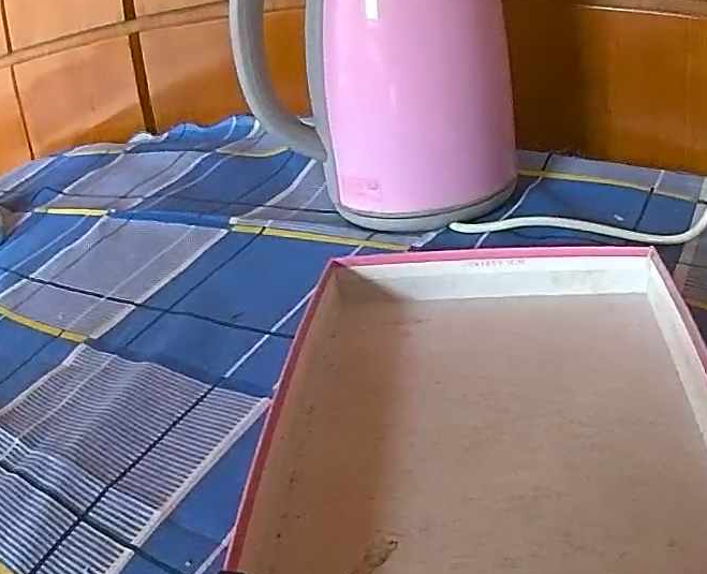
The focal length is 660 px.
| depth at point (571, 180) | 50 centimetres. |
| nearest to cam (point (40, 417)|point (273, 481)) | Point (273, 481). |
| true distance point (547, 279) to point (273, 481) | 19 centimetres. |
| more distant: point (548, 56) or point (389, 204) | Point (548, 56). |
| depth at point (380, 43) | 41 centimetres. |
